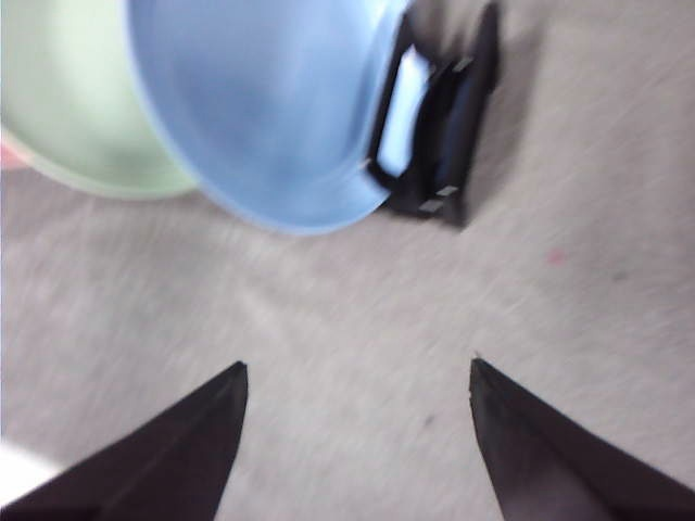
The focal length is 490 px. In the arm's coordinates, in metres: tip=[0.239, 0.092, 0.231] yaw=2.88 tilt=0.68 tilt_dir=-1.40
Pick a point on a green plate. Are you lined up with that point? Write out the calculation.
Green plate: pixel (73, 118)
Where the gripper would land if lowered vertically: (457, 379)
Error right in the picture ≈ -0.225 m
Error up in the picture ≈ 0.159 m
Picture right, in the arm's axes = (cos(yaw), sin(yaw)) = (cos(2.88), sin(2.88)) = (-0.966, 0.259)
Picture up, in the arm's axes = (-sin(yaw), cos(yaw)) = (-0.259, -0.966)
Move = error right × picture right + error up × picture up = -0.225 × (-0.966, 0.259) + 0.159 × (-0.259, -0.966) = (0.176, -0.212) m
Goal = tip + move = (0.239, 0.092) + (0.176, -0.212) = (0.415, -0.120) m
Length of the move = √(0.176² + (-0.212)²) = 0.276 m
Lined up (within 0.02 m)? 0.276 ≥ 0.02, so no
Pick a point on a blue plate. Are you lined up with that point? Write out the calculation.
Blue plate: pixel (258, 92)
Where the gripper would land if lowered vertically: (457, 379)
Error right in the picture ≈ -0.098 m
Error up in the picture ≈ 0.162 m
Picture right, in the arm's axes = (cos(yaw), sin(yaw)) = (cos(2.88), sin(2.88)) = (-0.966, 0.259)
Picture up, in the arm's axes = (-sin(yaw), cos(yaw)) = (-0.259, -0.966)
Move = error right × picture right + error up × picture up = -0.098 × (-0.966, 0.259) + 0.162 × (-0.259, -0.966) = (0.053, -0.182) m
Goal = tip + move = (0.239, 0.092) + (0.053, -0.182) = (0.292, -0.090) m
Length of the move = √(0.053² + (-0.182)²) = 0.190 m
Lined up (within 0.02 m)? 0.190 ≥ 0.02, so no
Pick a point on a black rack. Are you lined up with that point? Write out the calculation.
Black rack: pixel (474, 76)
Where the gripper would land if lowered vertically: (457, 379)
Error right in the picture ≈ 0.024 m
Error up in the picture ≈ 0.161 m
Picture right, in the arm's axes = (cos(yaw), sin(yaw)) = (cos(2.88), sin(2.88)) = (-0.966, 0.259)
Picture up, in the arm's axes = (-sin(yaw), cos(yaw)) = (-0.259, -0.966)
Move = error right × picture right + error up × picture up = 0.024 × (-0.966, 0.259) + 0.161 × (-0.259, -0.966) = (-0.065, -0.149) m
Goal = tip + move = (0.239, 0.092) + (-0.065, -0.149) = (0.174, -0.057) m
Length of the move = √((-0.065)² + (-0.149)²) = 0.163 m
Lined up (within 0.02 m)? 0.163 ≥ 0.02, so no
